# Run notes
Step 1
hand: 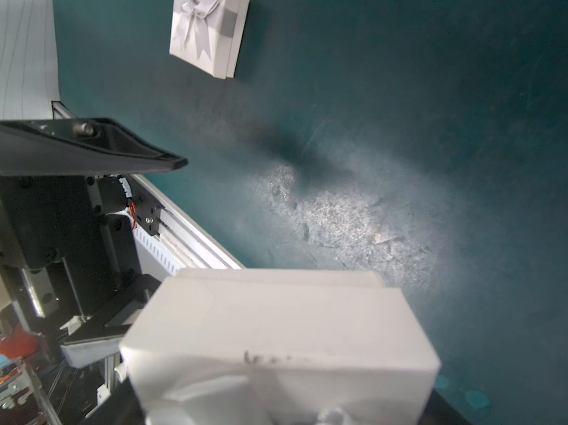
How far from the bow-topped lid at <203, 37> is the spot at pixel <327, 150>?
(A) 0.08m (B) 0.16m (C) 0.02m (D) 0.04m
(B) 0.16m
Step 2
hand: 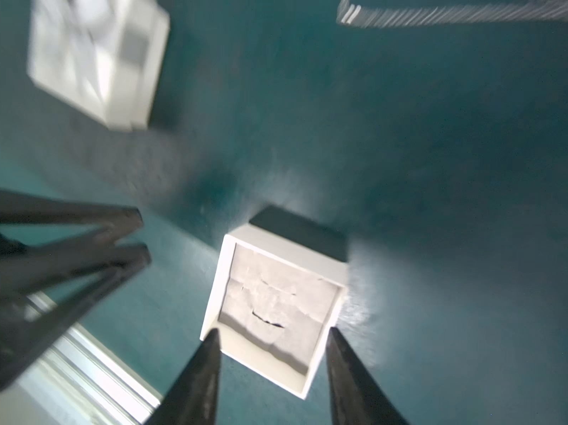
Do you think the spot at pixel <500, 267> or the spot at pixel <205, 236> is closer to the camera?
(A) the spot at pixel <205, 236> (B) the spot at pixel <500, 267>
(B) the spot at pixel <500, 267>
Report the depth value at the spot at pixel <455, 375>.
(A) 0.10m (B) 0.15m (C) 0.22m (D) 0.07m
(B) 0.15m
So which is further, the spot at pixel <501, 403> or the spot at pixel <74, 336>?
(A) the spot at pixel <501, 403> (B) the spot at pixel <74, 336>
(B) the spot at pixel <74, 336>
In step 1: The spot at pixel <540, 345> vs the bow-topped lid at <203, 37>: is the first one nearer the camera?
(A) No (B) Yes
(B) Yes
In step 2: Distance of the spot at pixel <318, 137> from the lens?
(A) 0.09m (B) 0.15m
(B) 0.15m
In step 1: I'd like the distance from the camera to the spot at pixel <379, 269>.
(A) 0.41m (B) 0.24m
(B) 0.24m
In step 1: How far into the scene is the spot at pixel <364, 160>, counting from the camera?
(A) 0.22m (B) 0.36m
(A) 0.22m
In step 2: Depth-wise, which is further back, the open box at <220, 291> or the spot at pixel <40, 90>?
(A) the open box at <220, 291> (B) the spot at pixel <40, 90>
(B) the spot at pixel <40, 90>
